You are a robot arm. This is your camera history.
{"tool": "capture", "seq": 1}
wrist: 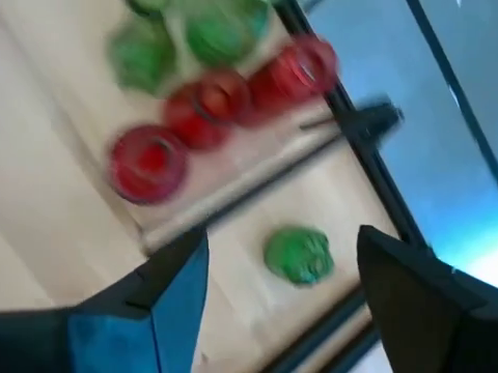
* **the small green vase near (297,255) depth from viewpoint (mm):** 365
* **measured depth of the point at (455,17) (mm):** 1305
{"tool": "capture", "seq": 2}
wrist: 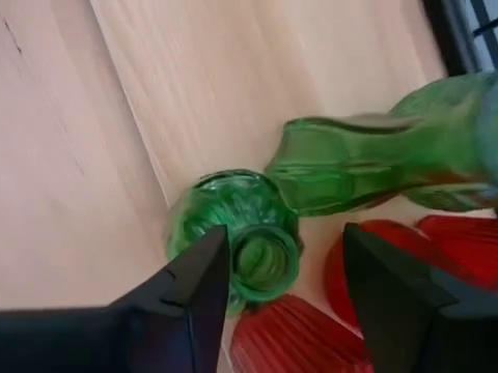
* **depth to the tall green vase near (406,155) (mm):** 135
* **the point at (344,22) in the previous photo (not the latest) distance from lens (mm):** 1113
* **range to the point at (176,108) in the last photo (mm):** 191
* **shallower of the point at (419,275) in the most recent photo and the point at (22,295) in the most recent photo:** point at (419,275) in the most recent photo
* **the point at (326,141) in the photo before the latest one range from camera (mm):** 432
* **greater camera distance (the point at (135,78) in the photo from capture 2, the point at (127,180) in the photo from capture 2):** point at (127,180) in the photo from capture 2
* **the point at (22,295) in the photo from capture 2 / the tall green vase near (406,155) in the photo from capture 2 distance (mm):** 227
